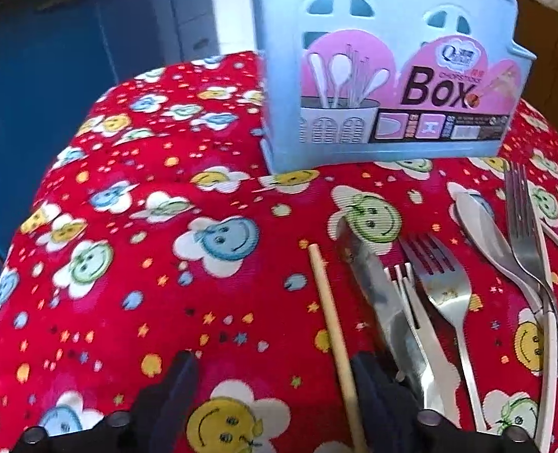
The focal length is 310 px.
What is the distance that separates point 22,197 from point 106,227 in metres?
0.40

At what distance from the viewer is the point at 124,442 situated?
2.31 inches

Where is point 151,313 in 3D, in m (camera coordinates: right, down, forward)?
(-0.056, 0.037, 0.126)

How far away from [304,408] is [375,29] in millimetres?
170

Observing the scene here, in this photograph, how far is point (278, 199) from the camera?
16.1cm

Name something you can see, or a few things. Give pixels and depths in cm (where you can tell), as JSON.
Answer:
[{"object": "knife", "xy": [380, 299], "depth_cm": 12.0}, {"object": "spoon", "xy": [494, 243], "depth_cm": 14.4}, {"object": "blue kitchen counter", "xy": [5, 80]}, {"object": "wooden chopstick", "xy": [342, 359], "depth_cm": 11.0}]

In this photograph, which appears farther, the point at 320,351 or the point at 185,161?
the point at 185,161

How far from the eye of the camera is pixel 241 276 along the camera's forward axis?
0.14 m

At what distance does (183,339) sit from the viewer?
0.12 m

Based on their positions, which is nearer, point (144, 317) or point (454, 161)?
point (144, 317)

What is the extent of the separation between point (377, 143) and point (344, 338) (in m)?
0.12

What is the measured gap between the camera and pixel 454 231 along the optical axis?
0.508 ft

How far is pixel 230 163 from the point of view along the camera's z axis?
0.703 feet

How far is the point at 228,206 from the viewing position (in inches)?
6.70

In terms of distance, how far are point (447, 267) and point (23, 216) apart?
0.58 m

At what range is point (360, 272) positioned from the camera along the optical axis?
131 millimetres

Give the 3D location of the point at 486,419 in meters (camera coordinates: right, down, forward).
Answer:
(0.085, 0.074, 0.088)

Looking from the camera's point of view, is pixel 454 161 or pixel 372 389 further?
pixel 454 161
